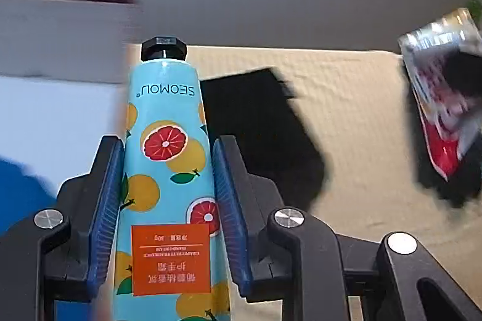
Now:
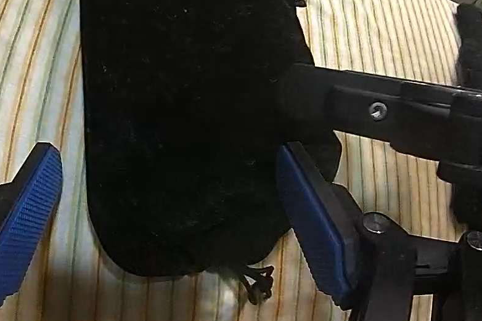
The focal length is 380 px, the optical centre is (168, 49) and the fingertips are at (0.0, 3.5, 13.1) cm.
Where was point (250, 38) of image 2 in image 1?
[274, 143]
